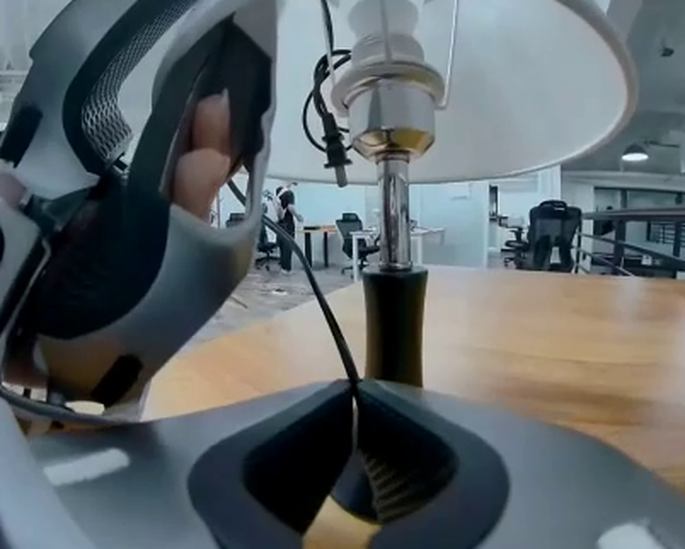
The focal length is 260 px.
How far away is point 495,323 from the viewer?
0.36 metres

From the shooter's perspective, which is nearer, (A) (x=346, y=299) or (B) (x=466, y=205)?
(A) (x=346, y=299)

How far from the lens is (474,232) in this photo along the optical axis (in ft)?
11.80

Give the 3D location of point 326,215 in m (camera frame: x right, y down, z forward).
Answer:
(-0.319, -1.132, 4.883)

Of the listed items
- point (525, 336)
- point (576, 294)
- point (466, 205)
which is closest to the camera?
point (525, 336)

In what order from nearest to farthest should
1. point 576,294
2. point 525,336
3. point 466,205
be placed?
point 525,336 < point 576,294 < point 466,205

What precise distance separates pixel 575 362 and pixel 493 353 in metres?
0.10

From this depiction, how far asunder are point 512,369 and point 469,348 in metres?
0.06

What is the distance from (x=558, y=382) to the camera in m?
0.21

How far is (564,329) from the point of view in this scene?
11.99 inches

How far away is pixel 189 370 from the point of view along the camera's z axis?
0.918ft

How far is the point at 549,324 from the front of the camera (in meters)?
0.33

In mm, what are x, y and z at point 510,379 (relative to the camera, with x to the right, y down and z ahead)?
(173, 113, 231)

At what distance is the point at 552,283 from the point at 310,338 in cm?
57.8

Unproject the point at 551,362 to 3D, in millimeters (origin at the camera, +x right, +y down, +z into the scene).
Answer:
(238, 107, 241)

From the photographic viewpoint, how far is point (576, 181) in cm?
410.2

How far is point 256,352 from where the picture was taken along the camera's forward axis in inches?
12.92

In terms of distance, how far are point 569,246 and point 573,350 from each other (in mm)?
2555

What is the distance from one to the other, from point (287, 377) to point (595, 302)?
558 mm

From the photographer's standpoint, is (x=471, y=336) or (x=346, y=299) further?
(x=346, y=299)

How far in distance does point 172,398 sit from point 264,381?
9.8cm

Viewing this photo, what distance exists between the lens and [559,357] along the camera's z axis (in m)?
0.25
